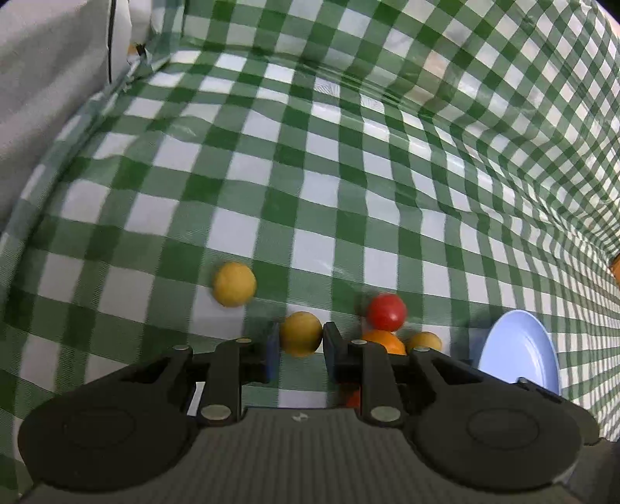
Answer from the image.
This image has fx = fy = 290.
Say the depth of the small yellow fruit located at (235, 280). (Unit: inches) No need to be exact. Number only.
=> 7
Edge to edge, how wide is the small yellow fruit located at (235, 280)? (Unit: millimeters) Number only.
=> 26
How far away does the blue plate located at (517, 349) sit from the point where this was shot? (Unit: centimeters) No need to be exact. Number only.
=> 25
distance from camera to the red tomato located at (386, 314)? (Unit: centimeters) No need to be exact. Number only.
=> 20
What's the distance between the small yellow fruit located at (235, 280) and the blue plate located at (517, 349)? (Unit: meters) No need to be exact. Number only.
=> 0.31
